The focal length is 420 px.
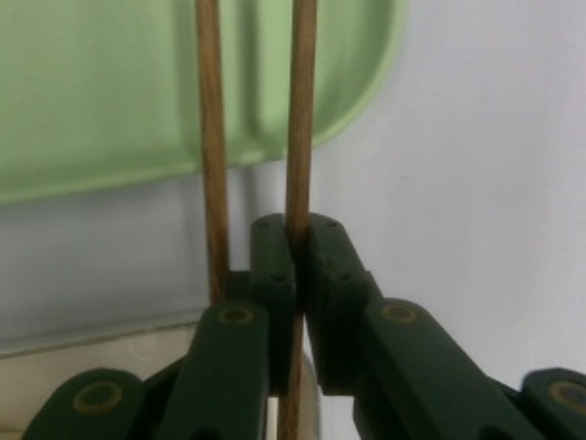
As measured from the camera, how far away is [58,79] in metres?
0.10

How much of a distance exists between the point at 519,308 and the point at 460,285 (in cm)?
3.1

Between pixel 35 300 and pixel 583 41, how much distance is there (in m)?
0.18

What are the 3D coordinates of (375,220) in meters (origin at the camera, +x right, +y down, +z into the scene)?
(0.026, 0.000, 0.136)

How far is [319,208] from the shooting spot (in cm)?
13.0

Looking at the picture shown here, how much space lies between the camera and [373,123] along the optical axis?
126 mm

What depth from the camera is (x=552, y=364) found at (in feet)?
0.59

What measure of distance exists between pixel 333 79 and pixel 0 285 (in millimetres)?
107

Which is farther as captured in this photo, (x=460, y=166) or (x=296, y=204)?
(x=460, y=166)

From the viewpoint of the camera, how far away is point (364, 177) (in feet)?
0.43

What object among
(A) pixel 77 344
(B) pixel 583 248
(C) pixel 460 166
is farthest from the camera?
(B) pixel 583 248

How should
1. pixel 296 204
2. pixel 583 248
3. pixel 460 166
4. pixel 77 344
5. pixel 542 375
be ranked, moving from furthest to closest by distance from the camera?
pixel 583 248
pixel 460 166
pixel 77 344
pixel 296 204
pixel 542 375

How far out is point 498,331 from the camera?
0.17 meters

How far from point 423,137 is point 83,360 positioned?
124 millimetres

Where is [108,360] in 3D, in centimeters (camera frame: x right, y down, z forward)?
(-5.6, 4.3, 12.2)

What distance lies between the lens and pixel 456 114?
133mm

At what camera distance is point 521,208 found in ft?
0.50

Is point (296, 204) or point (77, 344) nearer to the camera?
point (296, 204)

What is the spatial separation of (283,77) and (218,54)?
0.02m

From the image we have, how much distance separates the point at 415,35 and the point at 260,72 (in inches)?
1.85

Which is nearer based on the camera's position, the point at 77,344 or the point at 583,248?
the point at 77,344

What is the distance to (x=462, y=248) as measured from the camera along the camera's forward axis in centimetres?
14.9

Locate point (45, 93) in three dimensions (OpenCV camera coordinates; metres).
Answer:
(-0.060, -0.031, 0.096)
